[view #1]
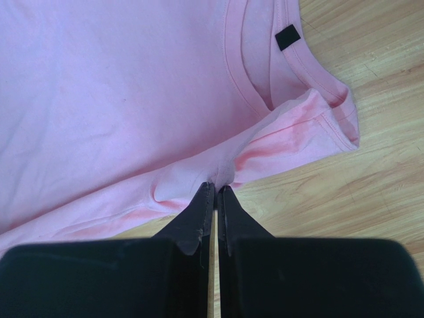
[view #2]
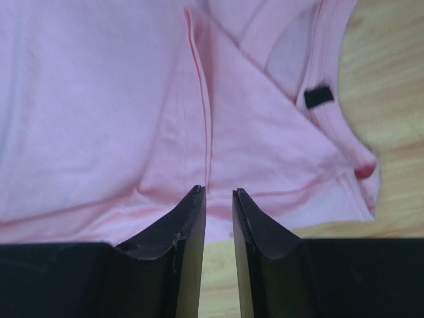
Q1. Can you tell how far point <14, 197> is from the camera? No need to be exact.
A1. It's roughly 0.33 metres from the lens.

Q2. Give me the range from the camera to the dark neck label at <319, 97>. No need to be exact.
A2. Looks like 0.22 metres.

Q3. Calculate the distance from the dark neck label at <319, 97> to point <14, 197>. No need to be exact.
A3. Approximately 0.34 metres.

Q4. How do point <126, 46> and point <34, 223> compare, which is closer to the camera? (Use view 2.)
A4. Point <126, 46> is nearer.

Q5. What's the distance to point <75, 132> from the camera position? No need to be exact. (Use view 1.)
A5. Estimated at 0.36 metres.

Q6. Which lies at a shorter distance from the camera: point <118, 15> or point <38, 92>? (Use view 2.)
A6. I'd say point <118, 15>.

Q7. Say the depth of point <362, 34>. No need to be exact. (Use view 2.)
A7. Looks like 0.20 metres.

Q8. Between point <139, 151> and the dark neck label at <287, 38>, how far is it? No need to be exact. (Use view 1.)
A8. About 0.21 metres apart.

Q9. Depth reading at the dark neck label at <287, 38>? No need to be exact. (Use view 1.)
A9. Looks like 0.27 metres.

